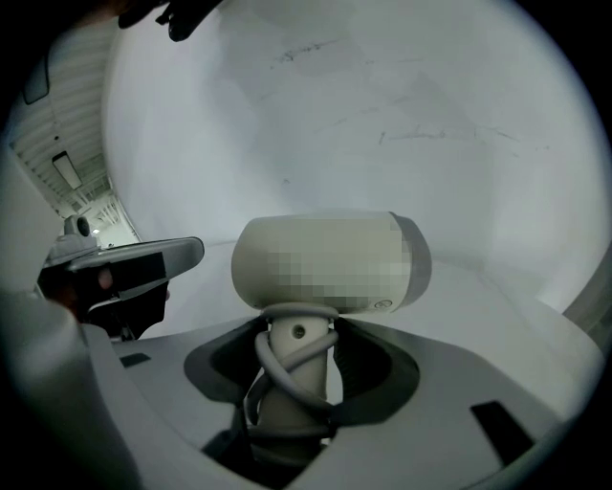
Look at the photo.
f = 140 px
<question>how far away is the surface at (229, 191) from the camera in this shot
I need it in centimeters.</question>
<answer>It's roughly 30.0 centimeters from the lens.</answer>
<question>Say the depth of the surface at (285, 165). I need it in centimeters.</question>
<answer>It's about 21.8 centimeters away.</answer>
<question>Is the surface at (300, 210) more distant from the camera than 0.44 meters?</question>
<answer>No</answer>
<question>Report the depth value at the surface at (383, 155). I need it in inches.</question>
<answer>The depth is 6.2 inches.</answer>
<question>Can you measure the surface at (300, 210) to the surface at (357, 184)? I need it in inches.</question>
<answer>4.3 inches</answer>
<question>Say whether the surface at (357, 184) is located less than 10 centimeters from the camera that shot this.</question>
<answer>No</answer>
